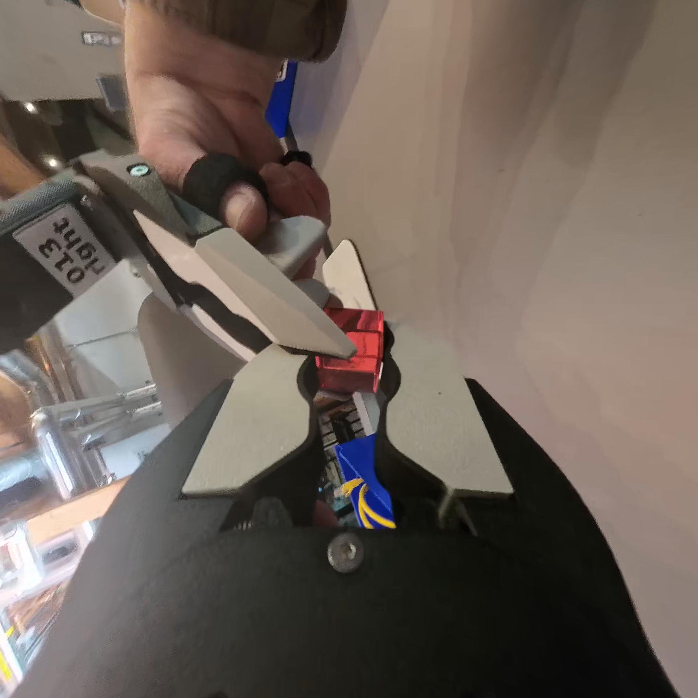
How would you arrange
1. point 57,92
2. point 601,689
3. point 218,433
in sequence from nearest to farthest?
point 601,689 → point 218,433 → point 57,92

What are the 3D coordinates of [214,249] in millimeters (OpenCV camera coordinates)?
(-46, -34, 100)

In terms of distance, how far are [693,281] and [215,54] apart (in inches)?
10.12

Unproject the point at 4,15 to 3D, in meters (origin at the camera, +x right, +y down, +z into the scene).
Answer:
(-4.719, -4.559, 4.007)

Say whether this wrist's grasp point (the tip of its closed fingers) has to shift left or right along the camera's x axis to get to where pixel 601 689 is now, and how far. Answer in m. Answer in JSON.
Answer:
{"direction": "right", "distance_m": 0.031}

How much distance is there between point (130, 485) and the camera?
63 mm

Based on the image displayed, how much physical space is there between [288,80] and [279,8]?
13.46 inches

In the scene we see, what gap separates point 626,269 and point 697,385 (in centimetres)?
6.8

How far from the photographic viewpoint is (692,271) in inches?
5.41

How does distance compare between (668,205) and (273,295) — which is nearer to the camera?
(273,295)

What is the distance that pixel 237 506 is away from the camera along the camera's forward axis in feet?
0.200

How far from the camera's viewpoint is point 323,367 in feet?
0.363

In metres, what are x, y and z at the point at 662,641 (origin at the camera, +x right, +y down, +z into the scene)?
(0.225, 0.210, 0.210)

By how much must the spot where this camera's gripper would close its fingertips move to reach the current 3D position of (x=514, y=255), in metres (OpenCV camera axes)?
(0.120, -0.058, 0.071)

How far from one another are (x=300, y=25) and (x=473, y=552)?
0.234 m

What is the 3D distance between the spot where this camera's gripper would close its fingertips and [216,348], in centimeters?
37.8

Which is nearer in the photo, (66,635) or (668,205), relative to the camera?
(66,635)

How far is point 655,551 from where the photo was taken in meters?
0.194

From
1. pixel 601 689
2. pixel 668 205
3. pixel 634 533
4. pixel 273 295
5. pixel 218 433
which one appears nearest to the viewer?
pixel 601 689

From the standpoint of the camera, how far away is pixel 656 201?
0.140 metres

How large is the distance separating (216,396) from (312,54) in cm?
20.3

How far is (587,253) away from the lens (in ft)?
0.566

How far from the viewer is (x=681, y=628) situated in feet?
0.642

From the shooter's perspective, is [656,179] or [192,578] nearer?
[192,578]

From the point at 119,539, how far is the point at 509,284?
9.93 inches

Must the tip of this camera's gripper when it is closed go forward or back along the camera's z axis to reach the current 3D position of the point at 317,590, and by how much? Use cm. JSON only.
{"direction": "back", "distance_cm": 9.8}

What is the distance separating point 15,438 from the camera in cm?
290.4
